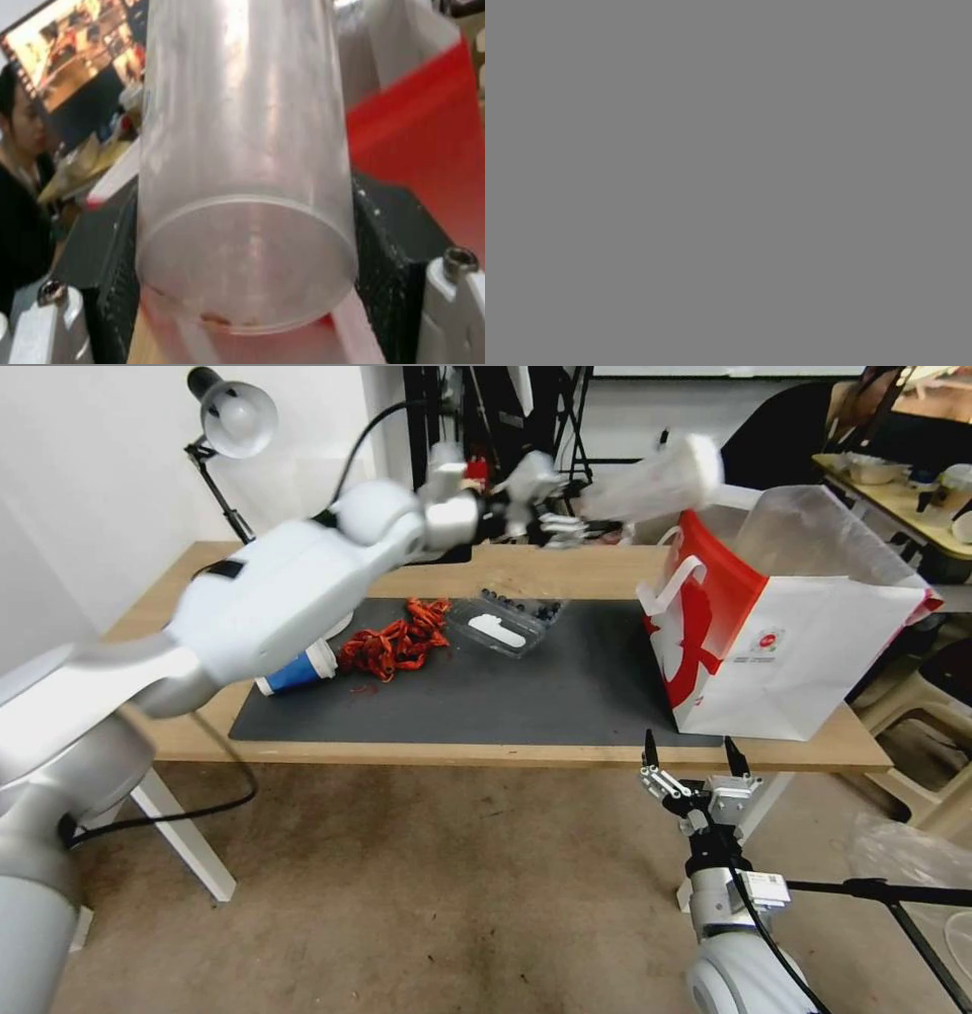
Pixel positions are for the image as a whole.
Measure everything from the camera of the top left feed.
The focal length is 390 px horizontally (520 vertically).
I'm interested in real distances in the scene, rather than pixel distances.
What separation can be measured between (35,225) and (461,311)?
169.3cm

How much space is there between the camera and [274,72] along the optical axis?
0.100 metres

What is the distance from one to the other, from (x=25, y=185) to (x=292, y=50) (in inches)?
65.05

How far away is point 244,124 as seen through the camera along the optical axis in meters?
0.094

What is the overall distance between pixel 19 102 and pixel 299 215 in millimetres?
1482

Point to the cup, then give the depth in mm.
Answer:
(245, 113), 95 mm

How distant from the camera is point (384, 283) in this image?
0.098 metres

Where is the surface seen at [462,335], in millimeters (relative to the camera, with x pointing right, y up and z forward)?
(41, -22, 79)

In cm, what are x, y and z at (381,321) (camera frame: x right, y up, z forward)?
(3.4, -2.6, 10.1)

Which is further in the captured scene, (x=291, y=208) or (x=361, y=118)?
(x=361, y=118)

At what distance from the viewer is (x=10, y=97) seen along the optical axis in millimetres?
1306

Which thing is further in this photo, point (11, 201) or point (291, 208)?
point (11, 201)

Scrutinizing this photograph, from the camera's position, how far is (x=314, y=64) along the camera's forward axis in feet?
0.353

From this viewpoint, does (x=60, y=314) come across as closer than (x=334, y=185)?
Yes

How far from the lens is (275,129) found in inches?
3.75

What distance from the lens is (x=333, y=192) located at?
10.1 cm

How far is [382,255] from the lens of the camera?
98 mm
